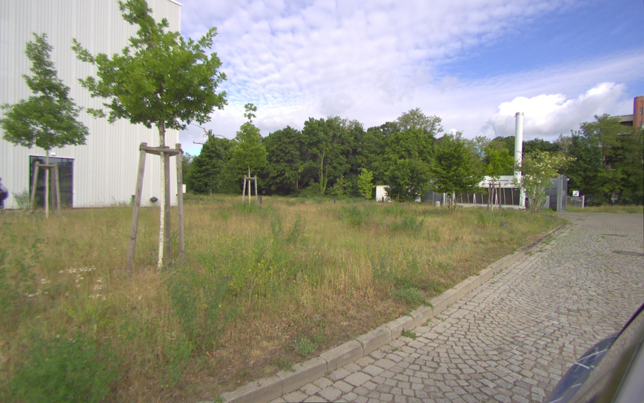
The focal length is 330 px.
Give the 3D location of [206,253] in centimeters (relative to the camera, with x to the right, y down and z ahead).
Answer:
(-227, 110, 682)

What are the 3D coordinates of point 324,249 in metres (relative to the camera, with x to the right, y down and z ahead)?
(0.16, 1.08, 7.26)

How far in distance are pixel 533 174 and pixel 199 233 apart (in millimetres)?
19722

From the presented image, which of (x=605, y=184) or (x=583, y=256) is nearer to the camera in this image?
(x=583, y=256)

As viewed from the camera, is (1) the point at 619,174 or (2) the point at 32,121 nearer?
(2) the point at 32,121

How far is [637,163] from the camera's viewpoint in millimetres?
48826

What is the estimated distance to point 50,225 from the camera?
8277 millimetres

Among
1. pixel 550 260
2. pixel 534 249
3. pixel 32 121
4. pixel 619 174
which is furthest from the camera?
pixel 619 174

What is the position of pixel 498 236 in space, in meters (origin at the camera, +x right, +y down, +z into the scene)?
(5.79, 1.19, 10.67)

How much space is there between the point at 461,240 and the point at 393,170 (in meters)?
28.4

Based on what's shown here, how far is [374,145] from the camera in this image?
2459 inches

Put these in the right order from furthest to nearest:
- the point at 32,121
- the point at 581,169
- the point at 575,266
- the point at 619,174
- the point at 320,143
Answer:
the point at 320,143 > the point at 581,169 > the point at 619,174 > the point at 32,121 > the point at 575,266

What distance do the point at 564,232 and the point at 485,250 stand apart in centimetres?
835

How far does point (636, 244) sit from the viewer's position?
10766 mm

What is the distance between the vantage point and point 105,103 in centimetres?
561

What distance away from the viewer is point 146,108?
17.9 ft

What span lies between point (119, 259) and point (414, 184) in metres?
34.4

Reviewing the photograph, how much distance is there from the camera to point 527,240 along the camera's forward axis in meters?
10.6

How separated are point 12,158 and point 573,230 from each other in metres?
27.9

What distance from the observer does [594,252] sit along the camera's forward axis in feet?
29.5

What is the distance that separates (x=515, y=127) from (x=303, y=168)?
4734cm

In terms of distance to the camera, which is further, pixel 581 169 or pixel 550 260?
pixel 581 169

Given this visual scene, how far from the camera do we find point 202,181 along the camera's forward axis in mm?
60128
